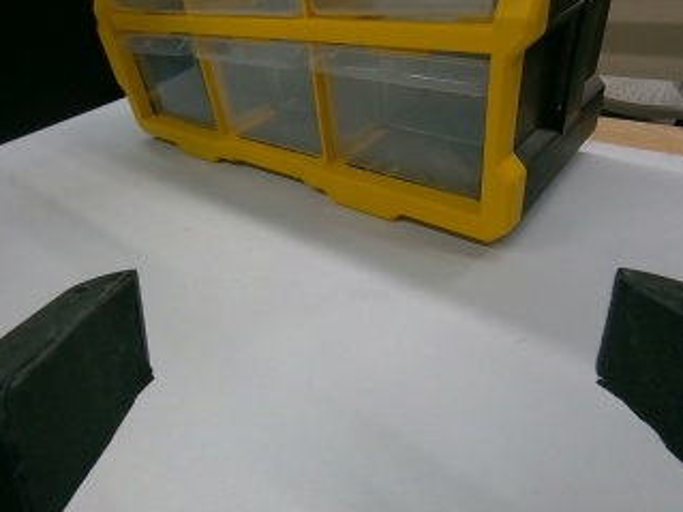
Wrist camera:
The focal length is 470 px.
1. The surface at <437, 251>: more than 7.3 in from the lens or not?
yep
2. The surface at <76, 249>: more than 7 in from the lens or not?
yep
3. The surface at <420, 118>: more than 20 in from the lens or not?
nope
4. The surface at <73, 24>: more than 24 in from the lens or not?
yep
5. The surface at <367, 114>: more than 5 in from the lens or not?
yep
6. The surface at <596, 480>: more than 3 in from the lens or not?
yep
